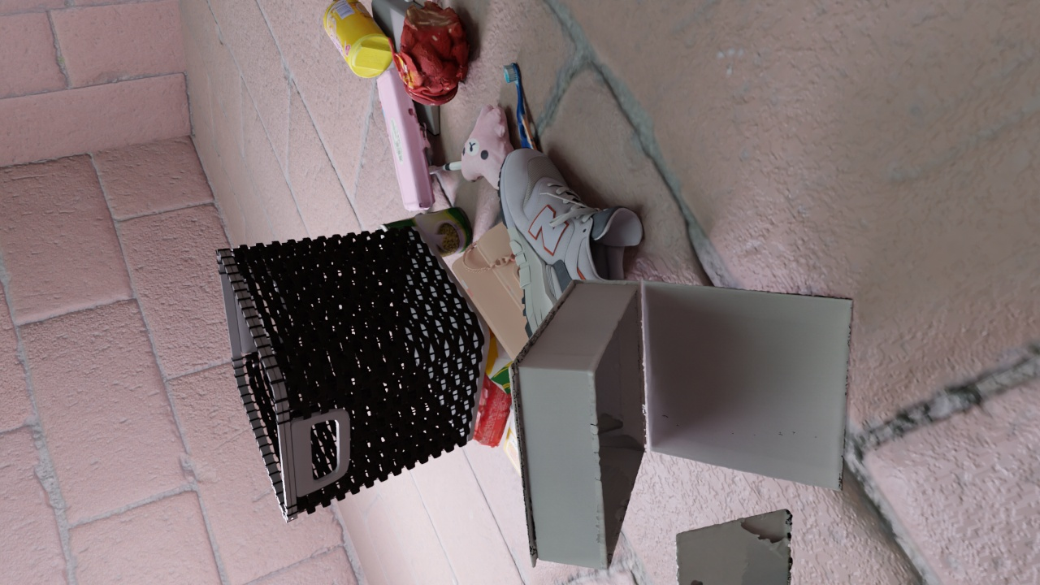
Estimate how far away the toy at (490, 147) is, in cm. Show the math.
Opposite edges: (498, 106), (468, 181)
Physical span ≈ 9.5 cm
Span in pixels = √((498 − 468)² + (181 − 106)²) = 81 px
Focal length ≈ 750 px
Depth = focal length × physical span / span in pixels = 750 × 9.5 / 81 = 88.0 cm
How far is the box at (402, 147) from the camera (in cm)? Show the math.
Opposite edges: (391, 63), (423, 211)
Physical span ≈ 22.2 cm
Span in pixels = √((423 − 391)² + (211 − 63)²) = 151 px
Depth = focal length × physical span / span in pixels = 750 × 22.2 / 151 = 110.3 cm
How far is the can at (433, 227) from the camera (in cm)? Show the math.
Opposite edges: (382, 228), (465, 212)
Physical span ≈ 11.9 cm
Span in pixels = √((465 − 382)² + (228 − 212)²) = 85 px
Depth = focal length × physical span / span in pixels = 750 × 11.9 / 85 = 105.0 cm
